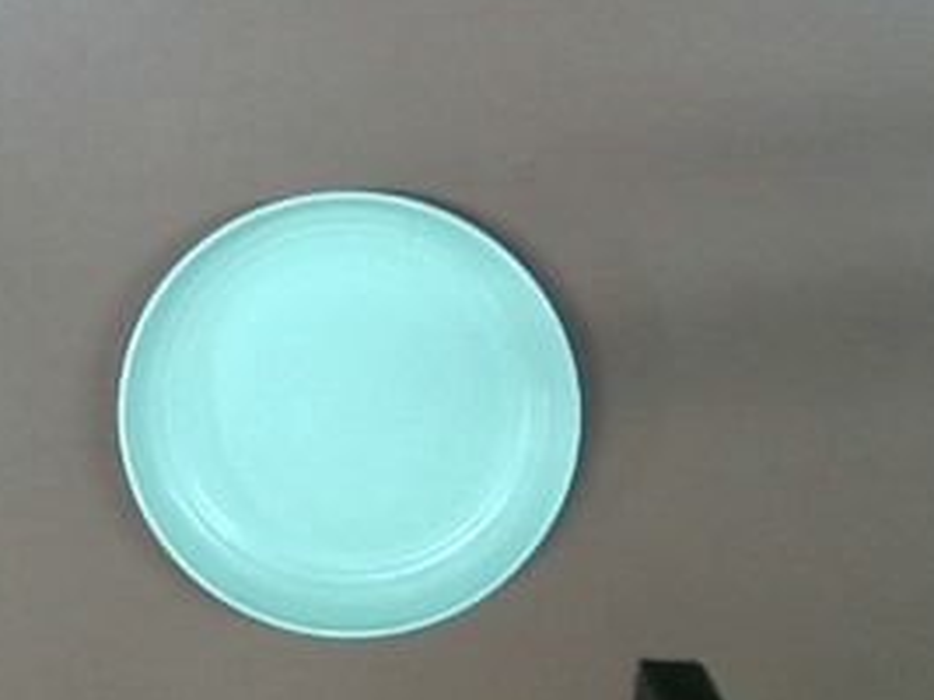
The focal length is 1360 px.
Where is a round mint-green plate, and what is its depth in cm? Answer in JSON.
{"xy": [348, 393], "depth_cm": 60.3}
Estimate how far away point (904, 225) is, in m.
0.59
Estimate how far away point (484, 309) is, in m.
0.59
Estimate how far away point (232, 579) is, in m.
0.60
